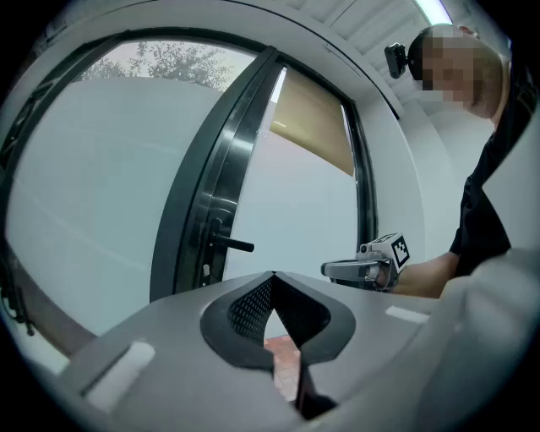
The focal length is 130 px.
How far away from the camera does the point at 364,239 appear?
0.623m

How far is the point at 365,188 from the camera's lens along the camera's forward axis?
692 mm

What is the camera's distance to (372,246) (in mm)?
230

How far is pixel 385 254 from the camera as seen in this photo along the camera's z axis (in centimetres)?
19.1

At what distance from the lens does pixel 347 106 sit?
890mm
